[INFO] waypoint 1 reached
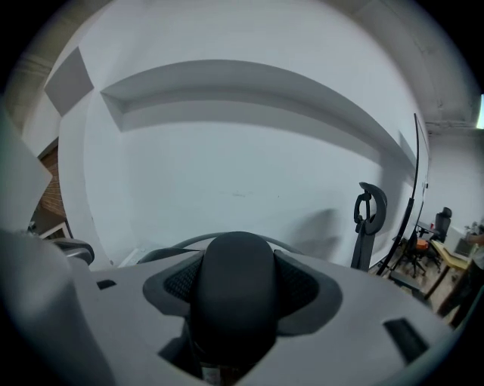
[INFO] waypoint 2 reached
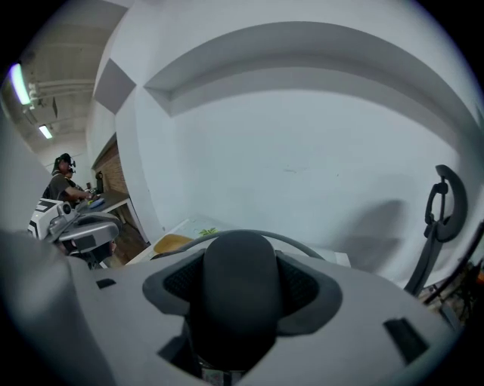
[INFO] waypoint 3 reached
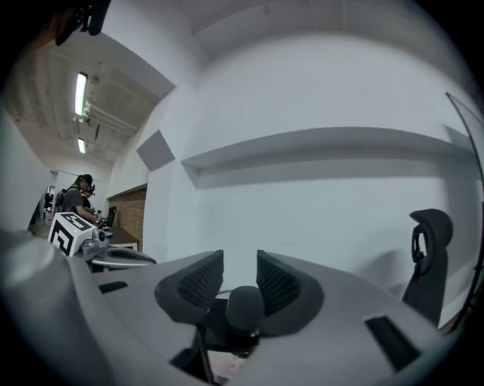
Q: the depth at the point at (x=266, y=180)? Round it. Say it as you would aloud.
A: Fifty-four centimetres
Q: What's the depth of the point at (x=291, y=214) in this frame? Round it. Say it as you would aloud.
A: Forty-seven centimetres
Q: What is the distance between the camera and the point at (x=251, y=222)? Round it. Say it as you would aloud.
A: Fifty-four centimetres
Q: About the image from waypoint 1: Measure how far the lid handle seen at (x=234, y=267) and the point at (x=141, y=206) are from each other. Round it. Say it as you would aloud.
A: Fifty-eight centimetres
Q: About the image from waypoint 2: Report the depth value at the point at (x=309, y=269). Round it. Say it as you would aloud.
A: Six centimetres
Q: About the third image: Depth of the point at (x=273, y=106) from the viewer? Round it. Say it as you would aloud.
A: Forty-one centimetres
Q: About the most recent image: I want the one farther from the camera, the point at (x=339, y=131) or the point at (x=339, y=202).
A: The point at (x=339, y=202)
